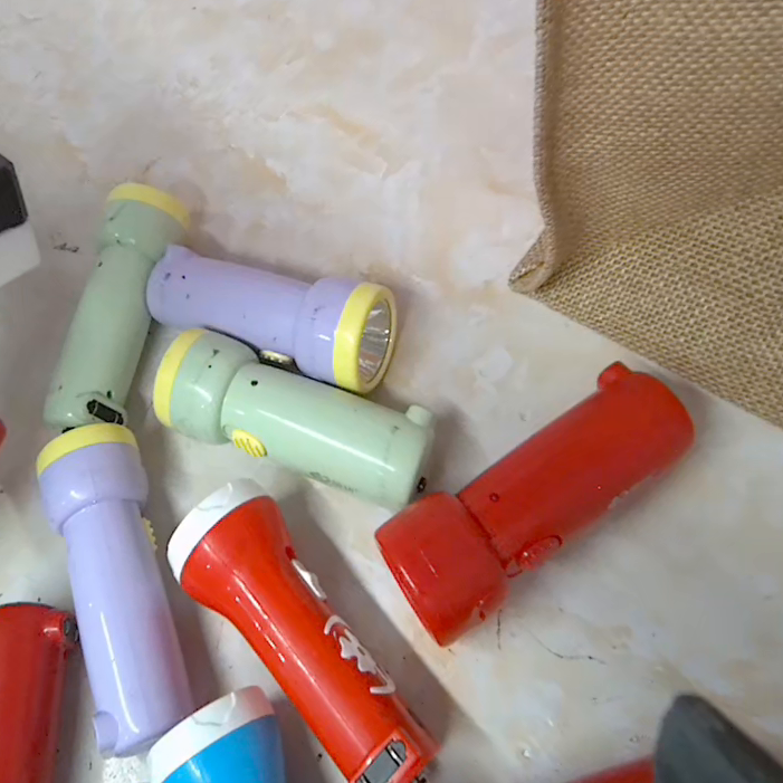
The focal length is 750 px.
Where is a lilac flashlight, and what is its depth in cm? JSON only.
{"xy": [327, 324], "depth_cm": 32.1}
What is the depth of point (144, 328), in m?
0.38
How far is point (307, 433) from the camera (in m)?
0.31
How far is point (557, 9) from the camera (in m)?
0.22
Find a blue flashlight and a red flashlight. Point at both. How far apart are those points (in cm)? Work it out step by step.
Blue flashlight: pixel (216, 761), depth ≈ 25.1 cm
Red flashlight: pixel (461, 542), depth ≈ 26.5 cm
Offset in the image plane ≈ 10.7 cm
Depth offset = 26.5 - 25.1 = 1.4 cm
Total distance = √(offset in the image plane² + depth offset²) = √(10.7² + 1.4²) = 10.8 cm
